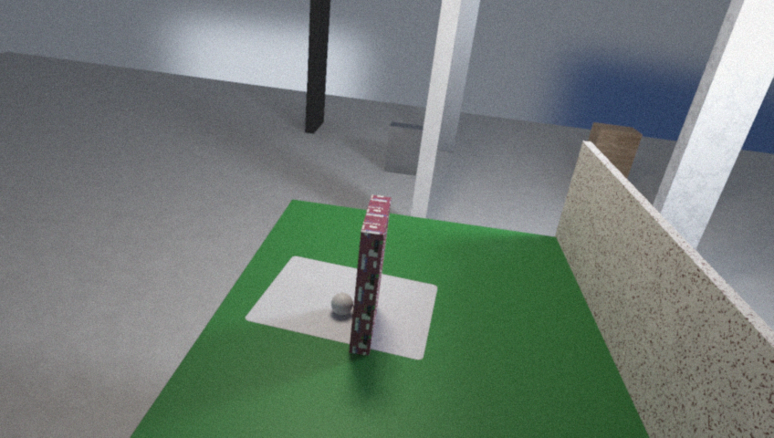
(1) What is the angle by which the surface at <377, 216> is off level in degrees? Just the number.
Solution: 0
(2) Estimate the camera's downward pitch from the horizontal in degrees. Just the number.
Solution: 26
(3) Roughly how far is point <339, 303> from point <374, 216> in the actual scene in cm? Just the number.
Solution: 21.4
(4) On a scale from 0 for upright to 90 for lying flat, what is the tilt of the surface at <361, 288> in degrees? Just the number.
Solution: 0
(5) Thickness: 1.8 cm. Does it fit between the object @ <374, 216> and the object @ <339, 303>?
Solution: no
